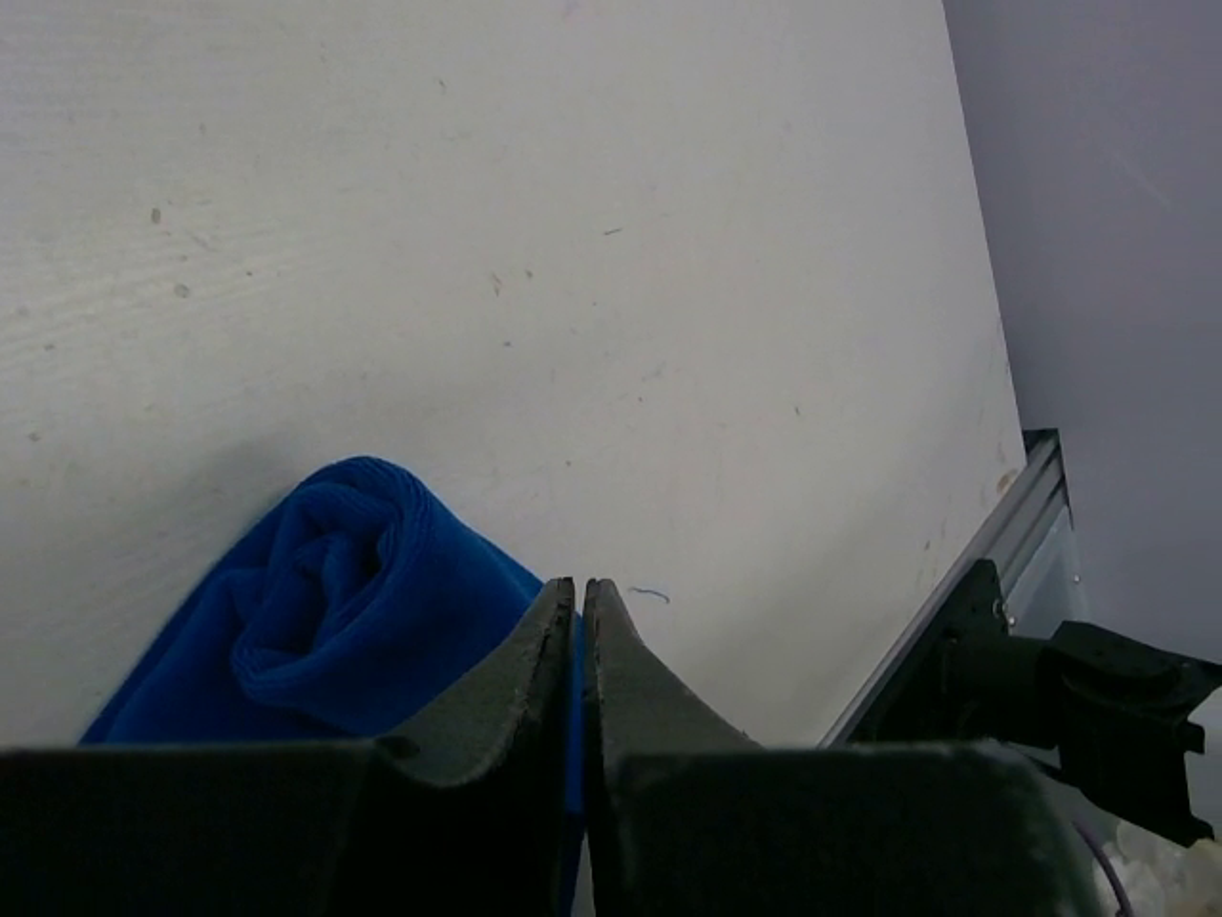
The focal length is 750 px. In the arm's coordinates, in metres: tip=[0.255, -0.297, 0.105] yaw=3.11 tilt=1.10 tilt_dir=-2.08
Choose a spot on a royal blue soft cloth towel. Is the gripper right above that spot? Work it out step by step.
Royal blue soft cloth towel: at (358, 600)
Spot straight below the gripper: (370, 562)
Offset right in the picture ≈ -0.026 m
Offset up in the picture ≈ -0.005 m
Picture right, in the arm's axes = (cos(yaw), sin(yaw)) = (cos(3.11), sin(3.11)) = (-1.000, 0.032)
Picture up, in the arm's axes = (-sin(yaw), cos(yaw)) = (-0.032, -1.000)
Move = offset right × picture right + offset up × picture up = -0.026 × (-1.000, 0.032) + (-0.005) × (-0.032, -1.000) = (0.026, 0.004) m
New position = tip + move = (0.255, -0.297) + (0.026, 0.004) = (0.281, -0.293) m
Length of the move = √(0.026² + 0.004²) = 0.026 m
Lined up (within 0.02 m)? 0.026 ≥ 0.02, so no
